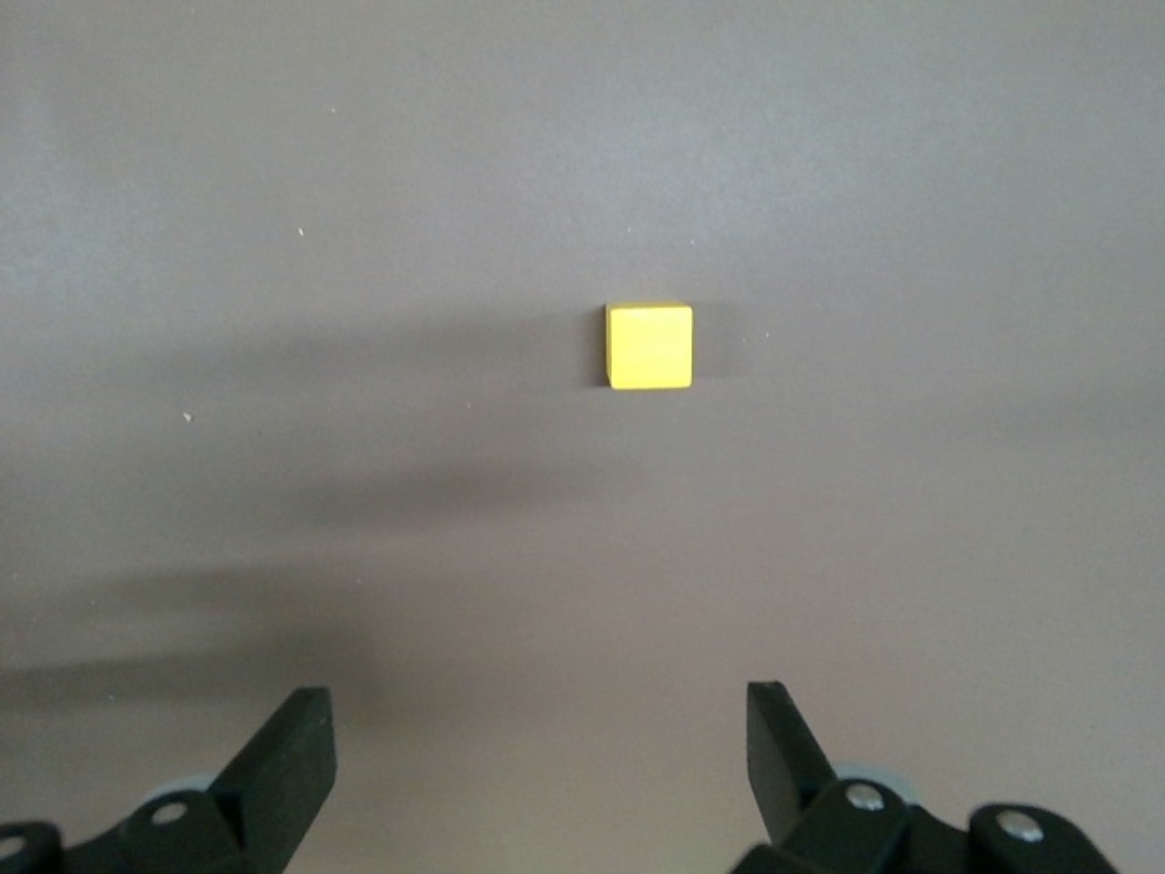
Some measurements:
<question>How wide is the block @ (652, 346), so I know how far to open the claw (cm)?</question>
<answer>5.3 cm wide.</answer>
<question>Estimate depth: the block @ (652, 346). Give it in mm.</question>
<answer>Roughly 429 mm from the viewpoint.</answer>
